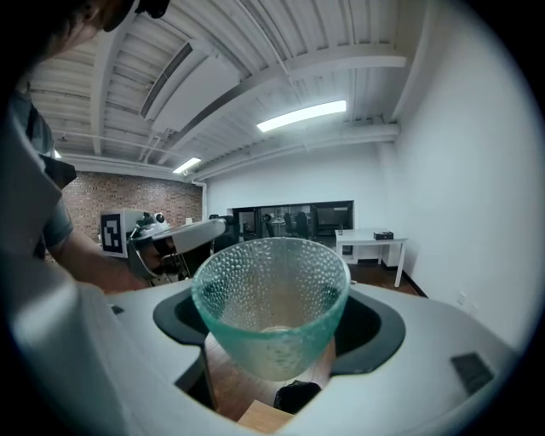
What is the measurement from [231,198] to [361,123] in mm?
3869

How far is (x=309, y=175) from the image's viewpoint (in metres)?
2.788

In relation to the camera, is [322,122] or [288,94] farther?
[322,122]

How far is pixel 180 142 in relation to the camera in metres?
2.073

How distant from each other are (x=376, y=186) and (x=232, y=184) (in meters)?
3.719

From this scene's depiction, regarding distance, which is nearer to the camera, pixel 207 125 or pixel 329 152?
pixel 207 125

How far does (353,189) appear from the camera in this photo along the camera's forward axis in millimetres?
2366

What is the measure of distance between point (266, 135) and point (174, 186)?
334.1 centimetres

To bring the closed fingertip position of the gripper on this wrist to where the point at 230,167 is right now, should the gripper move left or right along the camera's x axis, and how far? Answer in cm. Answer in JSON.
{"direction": "left", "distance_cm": 106.9}

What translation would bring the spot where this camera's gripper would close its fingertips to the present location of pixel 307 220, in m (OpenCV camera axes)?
(0.883, 0.157, 2.987)

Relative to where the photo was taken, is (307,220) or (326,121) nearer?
(326,121)

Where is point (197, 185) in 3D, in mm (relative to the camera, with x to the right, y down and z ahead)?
(-2603, -955, 4113)

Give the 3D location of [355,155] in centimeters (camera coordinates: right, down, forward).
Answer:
(173.8, -119.0, 228.6)

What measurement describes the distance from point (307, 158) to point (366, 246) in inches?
90.66

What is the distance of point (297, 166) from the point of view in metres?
2.899

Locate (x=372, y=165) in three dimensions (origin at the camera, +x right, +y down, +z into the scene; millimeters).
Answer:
(2025, -945, 2130)

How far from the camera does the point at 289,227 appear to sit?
3.274 metres

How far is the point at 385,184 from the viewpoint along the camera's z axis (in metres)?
1.984

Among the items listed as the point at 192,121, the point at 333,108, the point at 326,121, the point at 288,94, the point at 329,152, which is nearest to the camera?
the point at 333,108

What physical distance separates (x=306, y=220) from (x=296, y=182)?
3.128 ft

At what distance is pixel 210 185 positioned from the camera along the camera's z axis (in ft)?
14.133

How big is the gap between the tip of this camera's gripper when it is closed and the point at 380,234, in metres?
1.928

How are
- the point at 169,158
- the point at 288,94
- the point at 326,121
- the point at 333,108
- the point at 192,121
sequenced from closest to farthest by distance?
the point at 333,108 → the point at 288,94 → the point at 192,121 → the point at 326,121 → the point at 169,158

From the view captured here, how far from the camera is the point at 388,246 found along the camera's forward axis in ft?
5.953

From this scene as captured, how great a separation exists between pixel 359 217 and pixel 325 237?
98.6 cm

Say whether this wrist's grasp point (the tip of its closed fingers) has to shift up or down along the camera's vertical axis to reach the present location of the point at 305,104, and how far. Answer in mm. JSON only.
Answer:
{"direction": "up", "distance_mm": 1884}

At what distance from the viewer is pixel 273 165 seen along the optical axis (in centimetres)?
317.5
